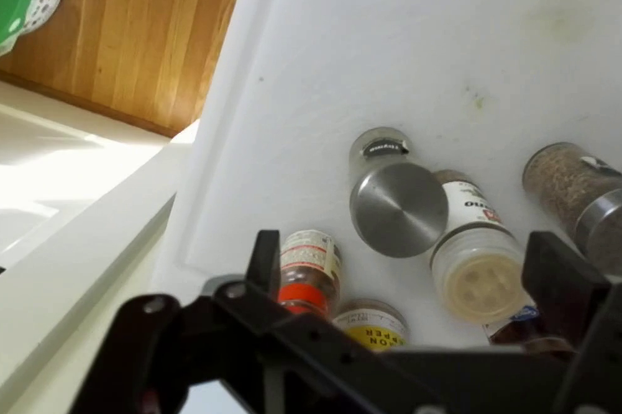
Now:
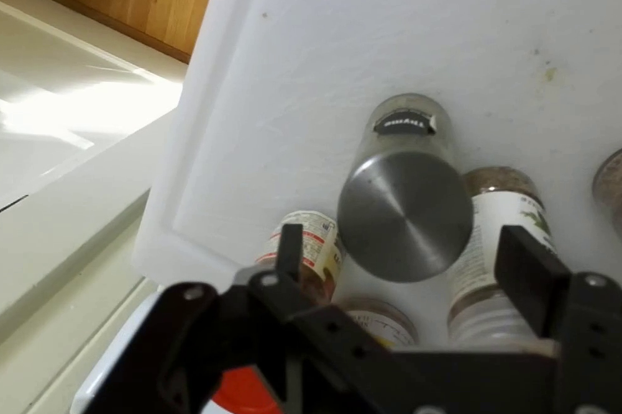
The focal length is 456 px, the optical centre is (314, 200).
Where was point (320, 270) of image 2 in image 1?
[329, 273]
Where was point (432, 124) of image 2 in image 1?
[404, 146]
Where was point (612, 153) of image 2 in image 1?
[532, 155]
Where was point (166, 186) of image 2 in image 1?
[180, 226]
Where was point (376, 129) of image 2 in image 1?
[364, 154]
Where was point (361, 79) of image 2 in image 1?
[341, 120]
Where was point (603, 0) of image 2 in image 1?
[507, 49]
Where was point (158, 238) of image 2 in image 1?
[173, 275]
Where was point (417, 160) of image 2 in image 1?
[406, 168]
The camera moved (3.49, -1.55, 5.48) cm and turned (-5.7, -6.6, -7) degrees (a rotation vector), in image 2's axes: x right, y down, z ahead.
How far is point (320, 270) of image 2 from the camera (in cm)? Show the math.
Same point in image 1: (329, 273)
Lens distortion: small
With the camera's turn undone = (329, 273) rotated by (5.7, 6.6, 7) degrees = (375, 232)
Disparity in x = 375 - 320 = 55 px
Pixels from centre = 375 - 314 = 61 px
Depth = (focal length * move right - pixels from centre * move ahead) / disparity = (456 * 3.49 - 61 * 5.48) / 55 = (1591.44 - 334.28) / 55 = 1257.16 / 55 = 22.9 cm
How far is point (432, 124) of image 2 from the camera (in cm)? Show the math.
Same point in image 1: (404, 146)
Lens distortion: small
With the camera's turn undone = (404, 146) rotated by (5.7, 6.6, 7) degrees = (471, 112)
Disparity in x = 471 - 432 = 39 px
Pixels from centre = 471 - 314 = 157 px
Depth = (focal length * move right - pixels from centre * move ahead) / disparity = (456 * 3.49 - 157 * 5.48) / 39 = (1591.44 - 860.36) / 39 = 731.08 / 39 = 18.7 cm
